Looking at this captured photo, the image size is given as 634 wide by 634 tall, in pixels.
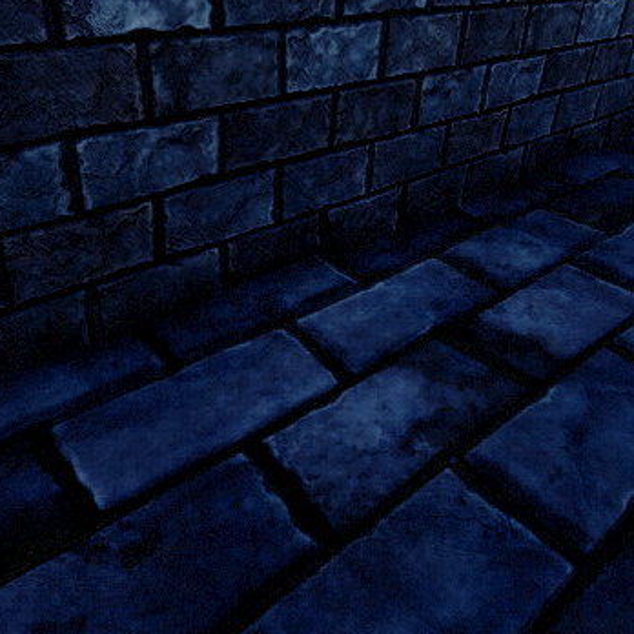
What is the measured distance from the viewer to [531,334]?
5.39ft

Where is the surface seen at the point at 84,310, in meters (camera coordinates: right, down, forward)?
(-0.57, -0.02, 1.41)

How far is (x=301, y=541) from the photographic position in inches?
42.7

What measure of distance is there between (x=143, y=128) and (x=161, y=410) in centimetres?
63

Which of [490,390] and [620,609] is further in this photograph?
[490,390]

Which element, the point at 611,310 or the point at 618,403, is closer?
the point at 618,403

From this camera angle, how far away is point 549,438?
1313mm

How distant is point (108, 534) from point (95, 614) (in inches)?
5.4

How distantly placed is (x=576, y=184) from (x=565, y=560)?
6.23 ft

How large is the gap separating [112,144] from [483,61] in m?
1.37

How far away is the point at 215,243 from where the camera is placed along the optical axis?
5.16ft

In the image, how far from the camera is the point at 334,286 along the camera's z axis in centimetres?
174

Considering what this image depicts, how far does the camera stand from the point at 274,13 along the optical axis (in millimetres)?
1325

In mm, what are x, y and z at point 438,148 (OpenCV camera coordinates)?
(428, -605, 2024)

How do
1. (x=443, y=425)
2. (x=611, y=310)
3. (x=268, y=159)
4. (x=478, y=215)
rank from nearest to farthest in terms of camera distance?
1. (x=443, y=425)
2. (x=268, y=159)
3. (x=611, y=310)
4. (x=478, y=215)

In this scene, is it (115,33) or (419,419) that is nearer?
(115,33)

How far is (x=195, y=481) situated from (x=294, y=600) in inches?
11.5

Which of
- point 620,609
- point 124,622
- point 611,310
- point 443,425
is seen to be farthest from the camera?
point 611,310

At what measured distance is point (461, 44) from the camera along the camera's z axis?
1.84m

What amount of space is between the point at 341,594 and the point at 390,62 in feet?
4.51

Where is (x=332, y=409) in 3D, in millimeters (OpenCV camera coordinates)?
(31, 195, 1358)

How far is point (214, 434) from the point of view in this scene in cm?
128

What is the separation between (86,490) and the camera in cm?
116
